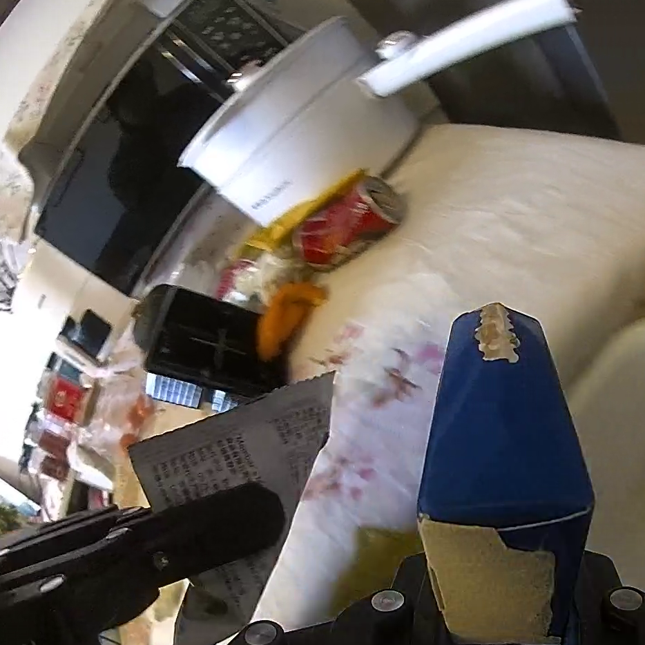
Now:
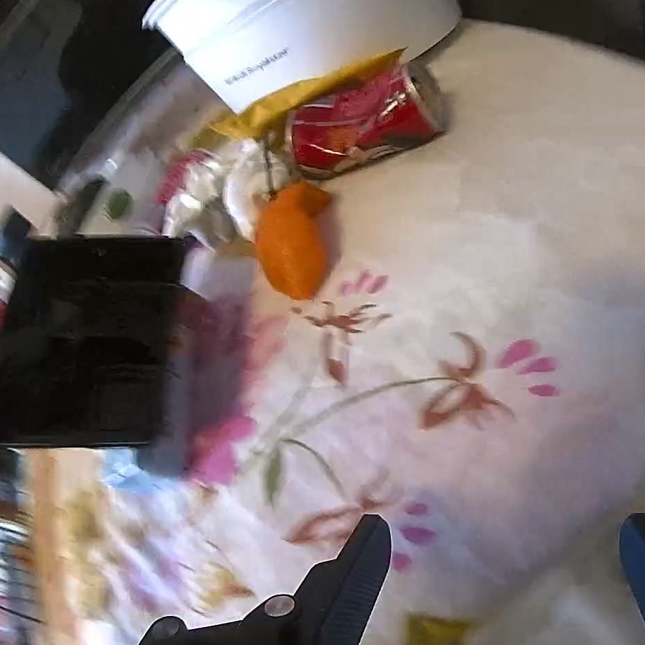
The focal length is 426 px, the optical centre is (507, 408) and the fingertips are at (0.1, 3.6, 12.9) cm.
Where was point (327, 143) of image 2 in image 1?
[324, 246]
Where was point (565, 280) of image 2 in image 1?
[458, 303]
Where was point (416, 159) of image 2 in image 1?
[381, 247]
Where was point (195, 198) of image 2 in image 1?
[242, 293]
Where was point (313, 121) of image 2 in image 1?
[313, 231]
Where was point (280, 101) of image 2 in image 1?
[289, 220]
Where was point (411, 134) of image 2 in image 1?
[375, 229]
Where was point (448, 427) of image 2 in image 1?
[387, 405]
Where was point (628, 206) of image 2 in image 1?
[503, 245]
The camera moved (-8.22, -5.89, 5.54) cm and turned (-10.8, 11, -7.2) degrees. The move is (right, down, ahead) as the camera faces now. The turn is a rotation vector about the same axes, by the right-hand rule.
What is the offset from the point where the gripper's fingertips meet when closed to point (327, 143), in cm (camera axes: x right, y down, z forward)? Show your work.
Same point in image 1: (324, 246)
Lens distortion: large, but it mostly cancels out here
With the camera's turn undone = (324, 246) rotated by (10.8, -11, 7.2) degrees = (223, 86)
Parallax in x = 223 − 327 = -104 px
Pixels from centre = 223 − 507 = -284 px
Depth = (focal length × move right − pixels from centre × move ahead) ÷ parallax = (426 × (-8.22) − (-284) × 5.54) ÷ (-104) = (-3501.72 − (-1573.36)) ÷ (-104) = -1928.36 ÷ (-104) = 18.5 cm
Right of the camera ≈ -9.8 cm
Down from the camera ≈ -14.5 cm
Offset = (right, down, depth) − fingertips = (-9.8, -14.5, 18.5) − (0.1, 3.6, 12.9) = (-9.9, -18.1, 5.6) cm
If I closed now, would that point be between the fingertips? no
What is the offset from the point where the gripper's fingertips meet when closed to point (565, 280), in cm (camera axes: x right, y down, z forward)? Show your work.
Same point in image 1: (458, 303)
Lens distortion: small
With the camera's turn undone = (458, 303) rotated by (10.8, -11, 7.2) degrees = (386, 195)
Parallax in x = 386 − 565 = -179 px
Pixels from centre = 386 − 507 = -121 px
Depth = (focal length × move right − pixels from centre × move ahead) ÷ parallax = (426 × (-8.22) − (-121) × 5.54) ÷ (-179) = (-3501.72 − (-670.34)) ÷ (-179) = -2831.38 ÷ (-179) = 15.8 cm
Right of the camera ≈ 2.3 cm
Down from the camera ≈ -4.9 cm
Offset = (right, down, depth) − fingertips = (2.3, -4.9, 15.8) − (0.1, 3.6, 12.9) = (2.2, -8.5, 2.9) cm
If I closed now, would that point be between the fingertips? no
